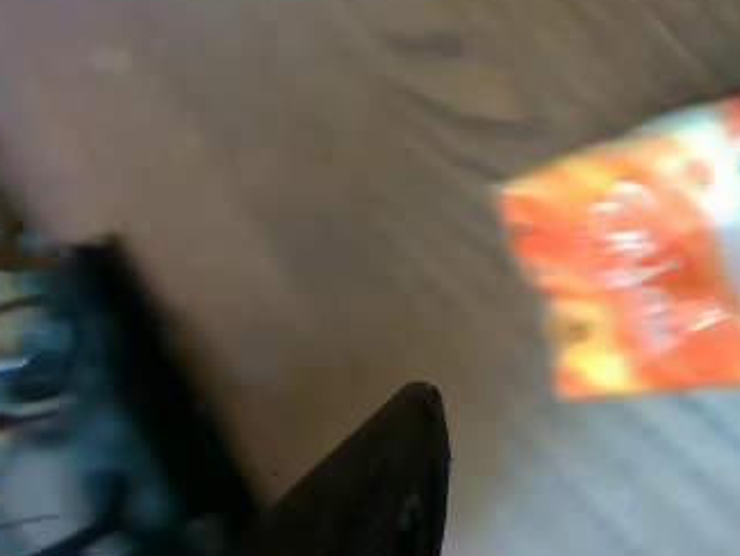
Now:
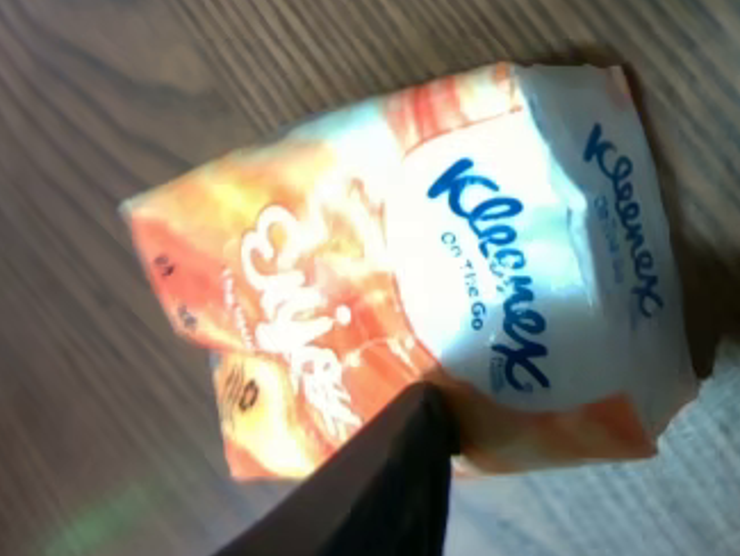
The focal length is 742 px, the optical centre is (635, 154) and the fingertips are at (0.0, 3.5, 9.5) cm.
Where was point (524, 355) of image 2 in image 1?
out of view
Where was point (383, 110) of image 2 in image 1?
[712, 110]
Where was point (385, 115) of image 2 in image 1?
[715, 113]
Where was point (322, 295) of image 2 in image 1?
[655, 246]
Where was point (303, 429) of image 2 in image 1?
[629, 350]
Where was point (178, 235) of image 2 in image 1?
[542, 206]
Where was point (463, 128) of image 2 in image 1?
out of view
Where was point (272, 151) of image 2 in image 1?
[620, 142]
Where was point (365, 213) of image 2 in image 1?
[695, 185]
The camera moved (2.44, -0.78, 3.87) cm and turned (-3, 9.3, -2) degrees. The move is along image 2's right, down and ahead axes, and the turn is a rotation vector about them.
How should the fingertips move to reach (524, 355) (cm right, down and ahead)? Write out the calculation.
Same point in image 1: out of view, so can't triangulate
Depth by eye ≈ 8.6 cm
Right of the camera = (x − centre x) × depth / focal length = (524 − 635) × 8.6 / 742 = -1.3 cm
Down from the camera = (y − centre y) × depth / focal length = (355 − 154) × 8.6 / 742 = 2.3 cm
Offset = (right, down, depth) − fingertips = (-1.3, 2.3, 8.6) − (0.0, 3.5, 9.5) = (-1.3, -1.2, -0.9) cm
Between the fingers? maybe
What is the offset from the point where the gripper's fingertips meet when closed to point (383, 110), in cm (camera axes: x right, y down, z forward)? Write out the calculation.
Same point in image 1: (712, 110)
Lens distortion: small
Corrected for the turn = (712, 110) rotated by (3, -9.3, 2) degrees = (593, 72)
Disparity in x = 593 − 383 = 210 px
Pixels from centre = 593 − 635 = -42 px
Depth = (focal length × move right − pixels from centre × move ahead) / disparity = (742 × 2.44 − (-42) × 3.87) / 210 = (1810.48 − (-162.54)) / 210 = 1973.02 / 210 = 9.4 cm
Right of the camera = (x − centre x) × depth / focal length = (383 − 635) × 9.4 / 742 = -3.2 cm
Down from the camera = (y − centre y) × depth / focal length = (110 − 154) × 9.4 / 742 = -0.6 cm
Offset = (right, down, depth) − fingertips = (-3.2, -0.6, 9.4) − (0.0, 3.5, 9.5) = (-3.2, -4.1, -0.1) cm
Between the fingers? no
